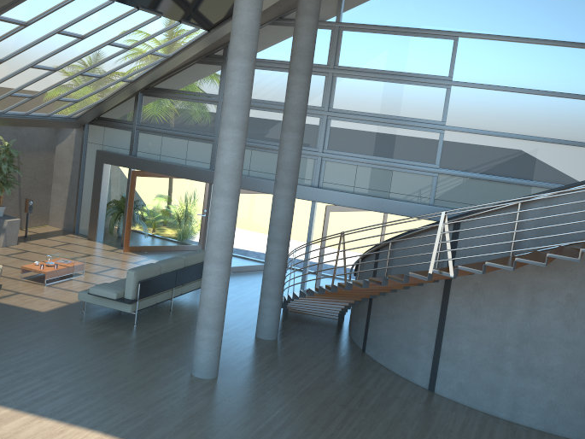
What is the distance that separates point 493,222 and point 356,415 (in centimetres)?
320

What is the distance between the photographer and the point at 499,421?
10.4 metres

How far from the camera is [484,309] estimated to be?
34.9 ft

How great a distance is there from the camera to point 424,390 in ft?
36.9

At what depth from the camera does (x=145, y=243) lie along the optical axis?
1836 cm

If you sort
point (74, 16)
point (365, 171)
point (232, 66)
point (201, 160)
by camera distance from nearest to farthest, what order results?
point (232, 66) → point (74, 16) → point (365, 171) → point (201, 160)

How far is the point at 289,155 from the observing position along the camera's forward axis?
1223 cm

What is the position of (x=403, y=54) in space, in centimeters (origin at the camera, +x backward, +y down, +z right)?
(-1548, -337, 226)

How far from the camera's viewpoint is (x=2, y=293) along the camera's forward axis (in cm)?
1321

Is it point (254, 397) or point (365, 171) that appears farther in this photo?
point (365, 171)

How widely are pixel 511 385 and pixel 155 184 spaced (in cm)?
1045

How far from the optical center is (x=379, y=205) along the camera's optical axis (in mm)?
15630

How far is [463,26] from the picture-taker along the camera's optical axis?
49.7 feet

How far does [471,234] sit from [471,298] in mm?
895

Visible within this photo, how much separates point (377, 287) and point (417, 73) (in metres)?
6.29

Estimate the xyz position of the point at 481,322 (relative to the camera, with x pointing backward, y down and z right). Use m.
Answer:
(-10.67, 1.42, 2.61)

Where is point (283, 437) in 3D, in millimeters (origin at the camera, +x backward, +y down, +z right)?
(-8947, 2553, -104)

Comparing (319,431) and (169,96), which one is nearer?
(319,431)

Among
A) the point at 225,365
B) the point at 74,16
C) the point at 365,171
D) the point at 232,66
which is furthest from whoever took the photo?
the point at 365,171

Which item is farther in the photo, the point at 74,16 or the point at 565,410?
the point at 74,16

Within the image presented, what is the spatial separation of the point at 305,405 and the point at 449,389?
2.30 metres

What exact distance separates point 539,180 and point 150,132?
29.0 feet

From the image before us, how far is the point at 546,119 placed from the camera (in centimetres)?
1494
